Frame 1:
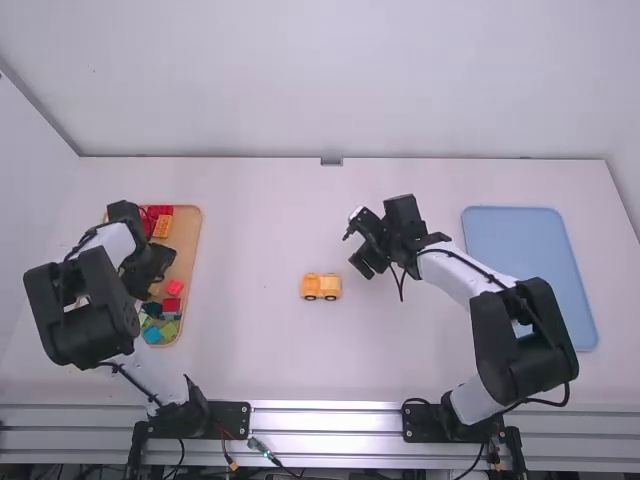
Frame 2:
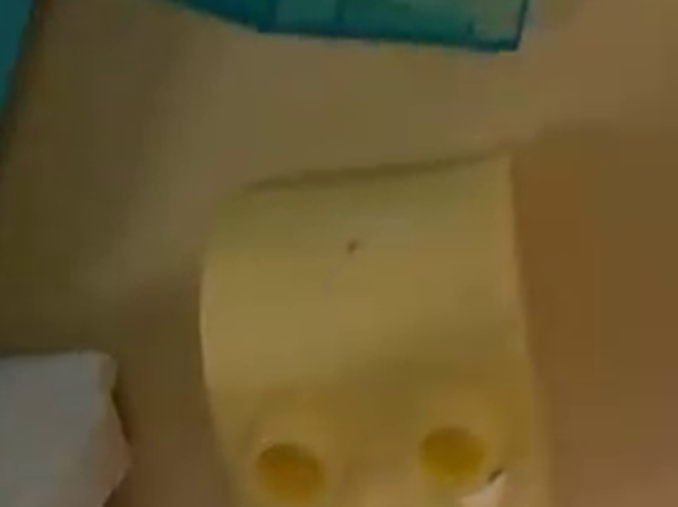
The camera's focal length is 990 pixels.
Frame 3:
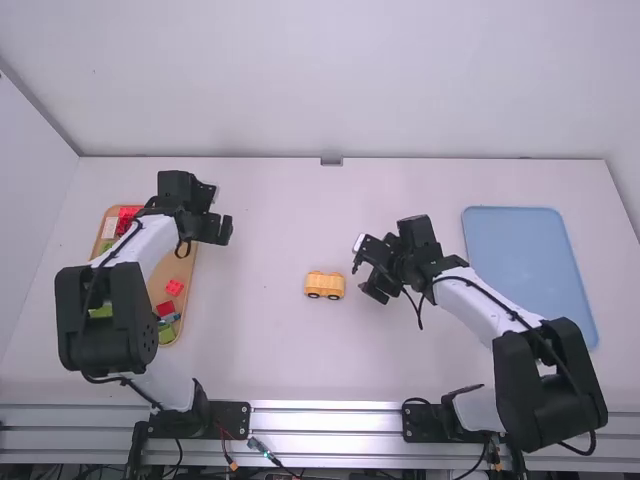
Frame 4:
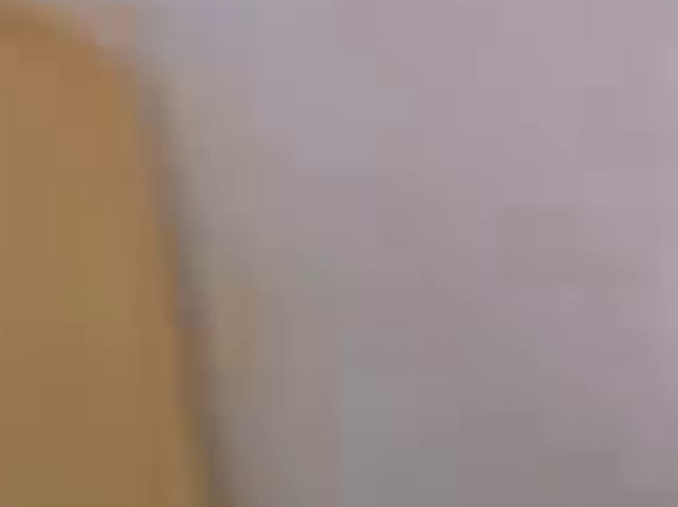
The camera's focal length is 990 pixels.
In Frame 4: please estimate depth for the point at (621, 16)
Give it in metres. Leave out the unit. 0.183
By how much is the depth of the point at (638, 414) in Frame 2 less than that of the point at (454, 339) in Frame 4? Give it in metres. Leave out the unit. 0.070
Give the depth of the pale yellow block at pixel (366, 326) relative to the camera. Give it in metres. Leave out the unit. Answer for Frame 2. 0.106
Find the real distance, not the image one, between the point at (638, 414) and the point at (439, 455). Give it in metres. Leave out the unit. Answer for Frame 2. 0.027
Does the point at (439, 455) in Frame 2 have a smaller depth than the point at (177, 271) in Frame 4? yes
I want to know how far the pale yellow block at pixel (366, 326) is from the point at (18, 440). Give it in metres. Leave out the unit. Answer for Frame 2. 0.041
